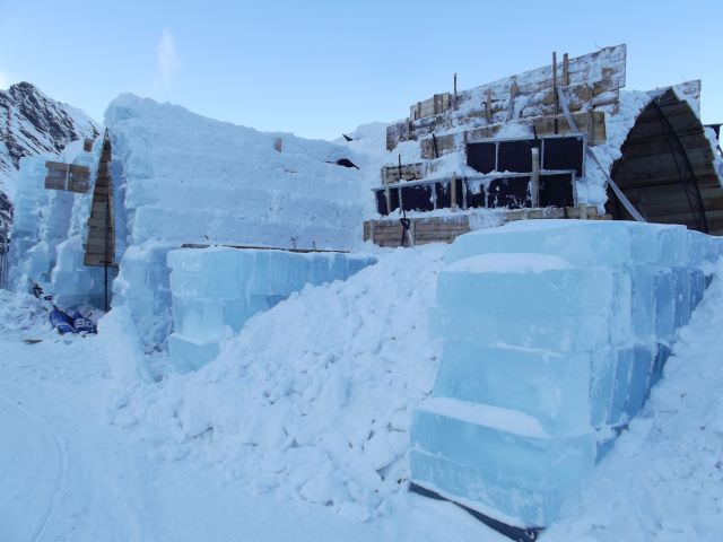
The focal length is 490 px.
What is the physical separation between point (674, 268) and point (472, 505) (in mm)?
1977

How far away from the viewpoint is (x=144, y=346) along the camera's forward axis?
7160 millimetres

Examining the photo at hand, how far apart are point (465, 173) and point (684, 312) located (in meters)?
7.50

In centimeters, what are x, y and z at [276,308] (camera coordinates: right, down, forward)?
(-93, 41, 536)

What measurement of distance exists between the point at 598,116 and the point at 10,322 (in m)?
12.0

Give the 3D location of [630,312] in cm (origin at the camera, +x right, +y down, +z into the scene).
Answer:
(150, 23, 274)

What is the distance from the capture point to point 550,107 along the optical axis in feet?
36.9

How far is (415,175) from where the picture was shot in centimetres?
1117

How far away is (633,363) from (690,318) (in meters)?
0.94

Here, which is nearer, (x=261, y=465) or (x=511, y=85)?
(x=261, y=465)

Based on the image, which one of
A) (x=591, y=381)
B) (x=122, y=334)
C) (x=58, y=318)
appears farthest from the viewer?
(x=58, y=318)

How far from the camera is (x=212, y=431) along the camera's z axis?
382 cm

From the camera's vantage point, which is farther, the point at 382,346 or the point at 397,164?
the point at 397,164

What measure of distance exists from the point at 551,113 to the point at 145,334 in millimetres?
9628

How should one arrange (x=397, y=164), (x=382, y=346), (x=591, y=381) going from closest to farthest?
(x=591, y=381) < (x=382, y=346) < (x=397, y=164)

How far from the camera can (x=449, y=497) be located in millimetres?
2770

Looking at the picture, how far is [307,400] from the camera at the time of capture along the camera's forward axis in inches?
148

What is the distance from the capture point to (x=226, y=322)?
5.32 m

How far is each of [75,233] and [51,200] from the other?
163 centimetres

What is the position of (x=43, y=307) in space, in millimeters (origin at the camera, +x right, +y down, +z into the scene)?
(-6589, 761, 10195)

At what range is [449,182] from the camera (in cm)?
1054

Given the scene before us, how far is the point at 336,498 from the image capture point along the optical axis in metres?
2.82
